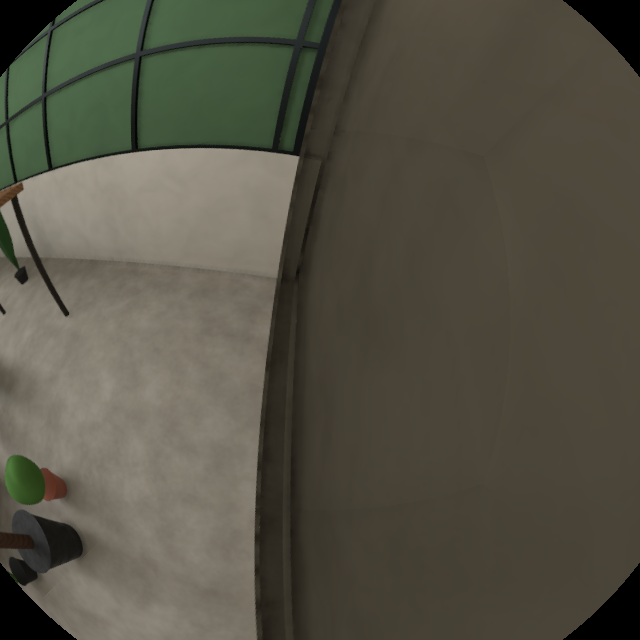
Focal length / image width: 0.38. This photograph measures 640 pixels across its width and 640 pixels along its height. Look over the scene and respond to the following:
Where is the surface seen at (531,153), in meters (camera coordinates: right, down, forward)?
(0.203, -0.160, 0.127)

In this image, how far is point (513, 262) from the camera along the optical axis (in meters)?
0.171

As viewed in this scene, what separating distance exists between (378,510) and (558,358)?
370 millimetres

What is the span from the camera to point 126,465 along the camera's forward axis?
1087mm

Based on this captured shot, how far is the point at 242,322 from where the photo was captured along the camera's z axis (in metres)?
2.152

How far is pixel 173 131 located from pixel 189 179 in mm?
510

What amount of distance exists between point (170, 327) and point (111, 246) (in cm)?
154.3

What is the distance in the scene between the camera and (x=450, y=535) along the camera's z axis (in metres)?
0.162

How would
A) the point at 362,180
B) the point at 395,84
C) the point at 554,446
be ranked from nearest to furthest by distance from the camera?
1. the point at 554,446
2. the point at 395,84
3. the point at 362,180

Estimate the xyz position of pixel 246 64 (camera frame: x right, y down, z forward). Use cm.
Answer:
(-56.2, -195.5, 104.0)

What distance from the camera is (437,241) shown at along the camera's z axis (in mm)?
299

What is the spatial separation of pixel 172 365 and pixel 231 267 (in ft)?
4.158

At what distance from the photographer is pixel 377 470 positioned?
36.2cm

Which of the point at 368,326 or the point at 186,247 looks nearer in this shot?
the point at 368,326

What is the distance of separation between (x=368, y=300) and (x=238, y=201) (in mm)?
1936

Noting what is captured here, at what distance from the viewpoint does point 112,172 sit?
1.448 metres

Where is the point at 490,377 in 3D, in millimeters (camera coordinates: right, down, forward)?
(163, 55, 187)

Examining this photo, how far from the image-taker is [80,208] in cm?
161.1

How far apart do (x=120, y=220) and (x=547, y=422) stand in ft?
10.430

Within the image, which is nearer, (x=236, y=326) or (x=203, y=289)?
(x=236, y=326)

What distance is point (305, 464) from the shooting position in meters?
0.977

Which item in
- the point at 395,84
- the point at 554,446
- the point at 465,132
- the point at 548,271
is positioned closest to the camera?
the point at 554,446

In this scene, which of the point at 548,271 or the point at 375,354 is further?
the point at 375,354
